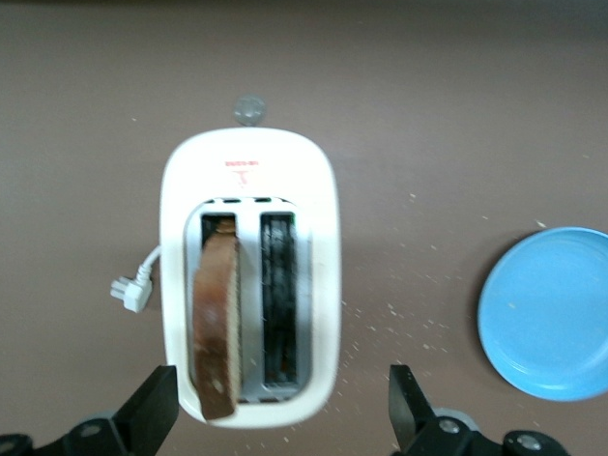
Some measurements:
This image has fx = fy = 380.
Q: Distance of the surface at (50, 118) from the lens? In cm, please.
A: 41.1 cm or so.
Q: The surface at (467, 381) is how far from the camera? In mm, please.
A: The surface at (467, 381) sits about 439 mm away.
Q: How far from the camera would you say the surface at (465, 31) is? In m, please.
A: It's 0.415 m away.
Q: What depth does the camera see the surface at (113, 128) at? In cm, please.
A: I'd estimate 41.3 cm.
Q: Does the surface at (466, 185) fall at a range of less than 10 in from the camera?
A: No.
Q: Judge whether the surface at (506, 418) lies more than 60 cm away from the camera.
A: No.
